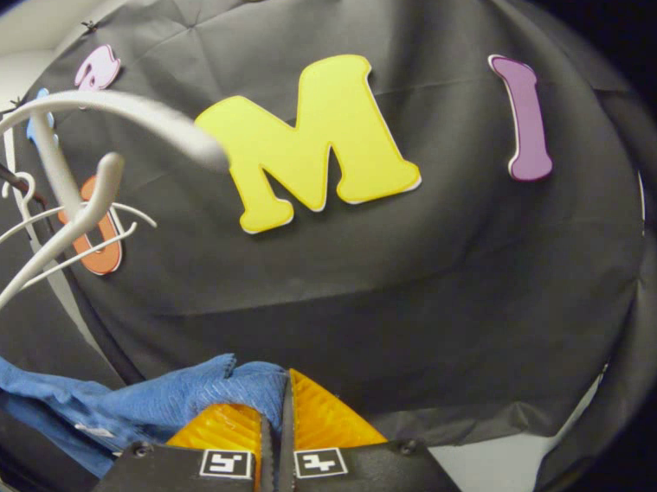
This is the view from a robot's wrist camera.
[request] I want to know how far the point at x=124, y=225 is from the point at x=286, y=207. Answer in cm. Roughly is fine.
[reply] 45 centimeters
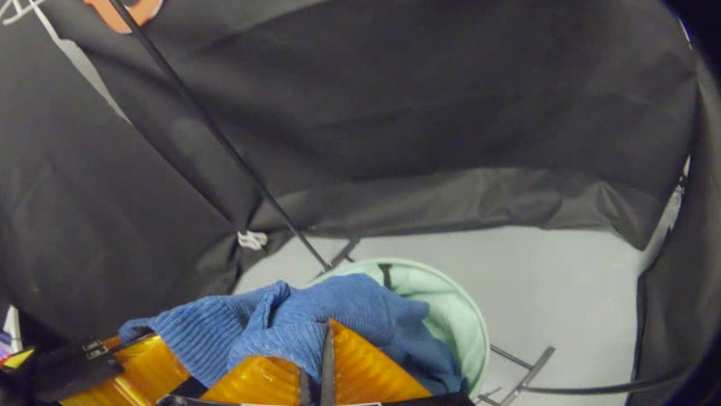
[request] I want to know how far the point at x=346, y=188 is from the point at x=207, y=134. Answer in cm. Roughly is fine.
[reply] 51 centimeters
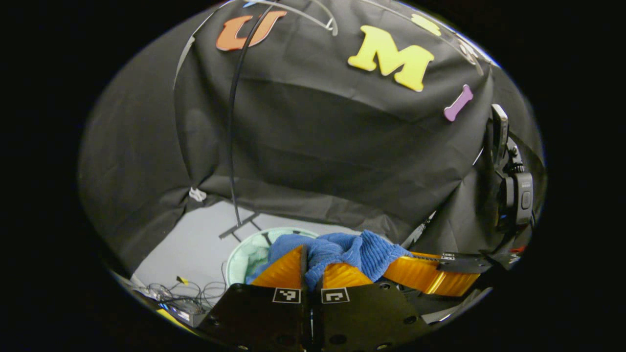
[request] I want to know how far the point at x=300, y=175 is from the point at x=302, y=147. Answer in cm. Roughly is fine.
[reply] 17 centimeters
